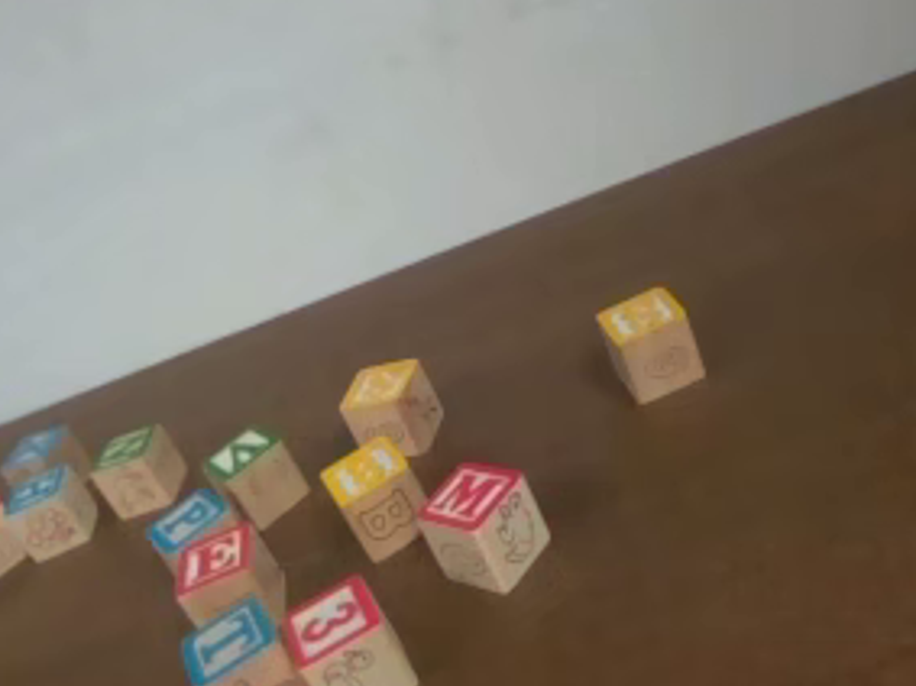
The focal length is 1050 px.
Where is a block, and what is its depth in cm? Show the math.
Location: (480, 519)
Edges: (444, 484), (528, 569)
Span in pixels = sqrt((528 - 444)^2 + (569 - 484)^2) = 120 px
Real span ≈ 4.2 cm
Distance = focal length * real span / span in pixels = 1050 * 4.2 / 120 = 36.8 cm
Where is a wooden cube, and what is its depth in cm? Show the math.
Location: (645, 328)
Edges: (633, 300), (669, 390)
Span in pixels = sqrt((669 - 633)^2 + (390 - 300)^2) = 97 px
Real span ≈ 3.9 cm
Distance = focal length * real span / span in pixels = 1050 * 3.9 / 97 = 42.2 cm
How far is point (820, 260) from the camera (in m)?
0.463
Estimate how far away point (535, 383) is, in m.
0.470
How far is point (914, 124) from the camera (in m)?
0.532
